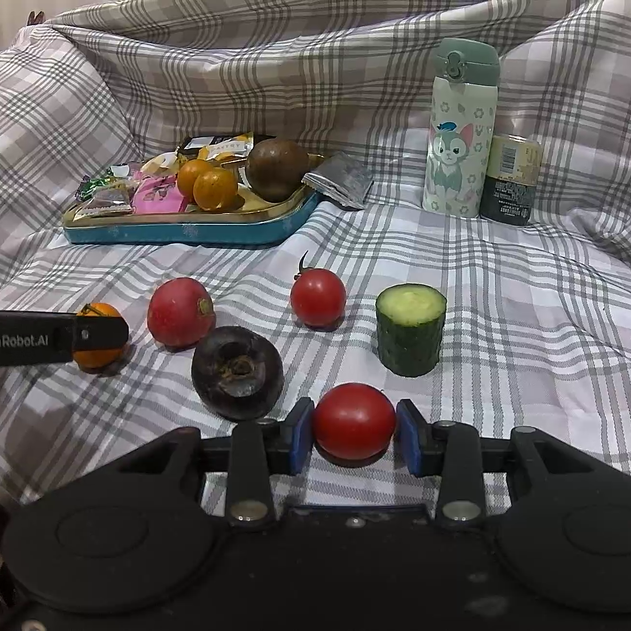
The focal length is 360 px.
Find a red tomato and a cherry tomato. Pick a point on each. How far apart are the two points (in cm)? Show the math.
Red tomato: at (354, 419), depth ≈ 12.7 cm
Cherry tomato: at (317, 296), depth ≈ 20.7 cm
Difference in the image plane ≈ 5.4 cm
Depth difference = 20.7 - 12.7 = 8.0 cm
Straight-line distance = √(difference in the image plane² + depth difference²) = √(5.4² + 8.0²) = 9.7 cm
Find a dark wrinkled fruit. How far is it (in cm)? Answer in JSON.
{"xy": [236, 367], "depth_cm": 16.3}
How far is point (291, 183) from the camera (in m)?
0.317
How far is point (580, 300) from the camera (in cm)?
24.9
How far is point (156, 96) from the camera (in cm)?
39.3
